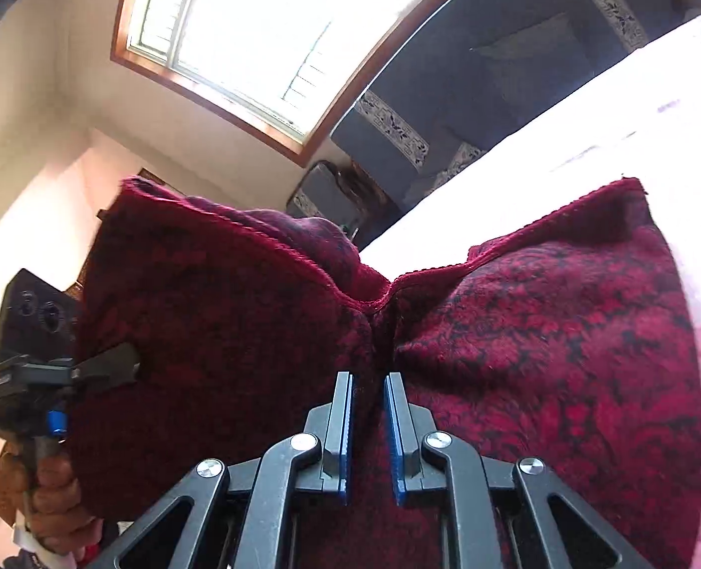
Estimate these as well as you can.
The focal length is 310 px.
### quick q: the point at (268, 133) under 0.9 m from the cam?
No.

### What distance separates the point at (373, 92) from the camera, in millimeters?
1067 mm.

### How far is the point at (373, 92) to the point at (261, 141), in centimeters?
81.6 cm.

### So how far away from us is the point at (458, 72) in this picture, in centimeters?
81.8 cm.

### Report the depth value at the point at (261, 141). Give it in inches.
63.4 in.

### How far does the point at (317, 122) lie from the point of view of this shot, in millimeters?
1452 mm.

